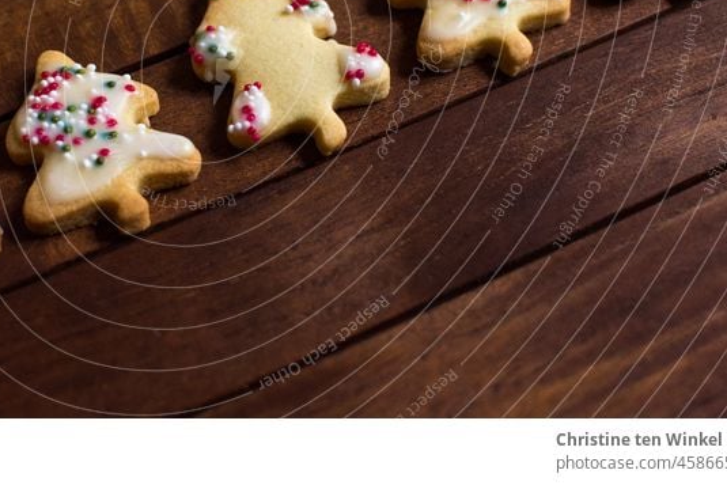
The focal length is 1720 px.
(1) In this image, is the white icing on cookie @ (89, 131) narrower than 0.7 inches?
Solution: no
